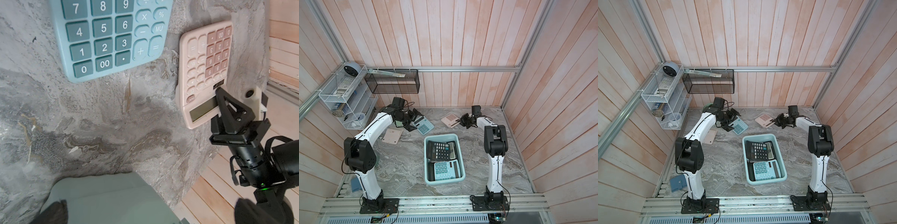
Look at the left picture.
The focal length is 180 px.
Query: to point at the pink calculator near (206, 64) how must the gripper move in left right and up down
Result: To face the pink calculator near (206, 64) head-on, the hand should translate 8.9cm to the right and 1.4cm up.
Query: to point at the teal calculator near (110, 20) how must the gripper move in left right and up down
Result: To face the teal calculator near (110, 20) head-on, the hand should translate 3.5cm to the left and 8.0cm up.
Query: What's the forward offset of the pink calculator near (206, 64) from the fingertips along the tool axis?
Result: Counting only the direction the gripper points, the pink calculator near (206, 64) is ahead of the jaw tips by 22.1cm.
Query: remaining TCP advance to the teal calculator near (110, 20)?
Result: The forward distance from the fingertips along the gripper's axis to the teal calculator near (110, 20) is 10.7cm.
